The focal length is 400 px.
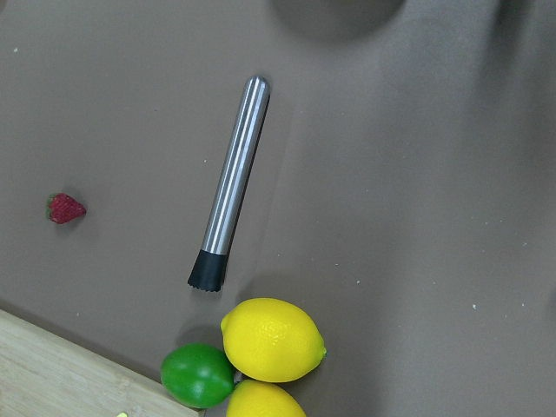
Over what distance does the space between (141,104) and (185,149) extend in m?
0.073

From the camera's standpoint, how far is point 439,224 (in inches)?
13.73

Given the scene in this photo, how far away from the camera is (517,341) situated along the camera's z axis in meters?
0.330

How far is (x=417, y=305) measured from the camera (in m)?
0.350

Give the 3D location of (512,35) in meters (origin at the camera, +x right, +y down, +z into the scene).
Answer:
(0.199, -0.147, 0.342)

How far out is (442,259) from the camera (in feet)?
1.137

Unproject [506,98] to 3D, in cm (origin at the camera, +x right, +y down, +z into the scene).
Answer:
(19.4, -9.2, 34.1)

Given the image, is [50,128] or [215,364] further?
[50,128]

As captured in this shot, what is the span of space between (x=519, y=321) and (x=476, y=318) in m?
0.032

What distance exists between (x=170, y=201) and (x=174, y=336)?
137 mm

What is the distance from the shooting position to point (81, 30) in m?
0.451

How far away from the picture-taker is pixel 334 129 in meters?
0.375

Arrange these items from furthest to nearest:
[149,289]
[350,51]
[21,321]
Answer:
[21,321] → [149,289] → [350,51]

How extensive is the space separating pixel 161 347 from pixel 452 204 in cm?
31.1

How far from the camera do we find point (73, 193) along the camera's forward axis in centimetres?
44.2

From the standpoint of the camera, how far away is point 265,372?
0.323 m

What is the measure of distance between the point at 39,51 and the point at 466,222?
19.43 inches

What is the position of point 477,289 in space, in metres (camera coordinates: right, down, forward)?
(0.167, 0.070, 0.339)

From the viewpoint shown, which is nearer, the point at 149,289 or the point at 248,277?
the point at 248,277

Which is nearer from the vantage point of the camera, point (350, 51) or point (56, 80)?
point (350, 51)

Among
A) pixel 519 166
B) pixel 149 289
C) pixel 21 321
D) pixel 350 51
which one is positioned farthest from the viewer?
pixel 21 321

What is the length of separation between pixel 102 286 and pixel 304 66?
1.012 feet

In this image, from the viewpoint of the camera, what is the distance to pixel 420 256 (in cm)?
35.1
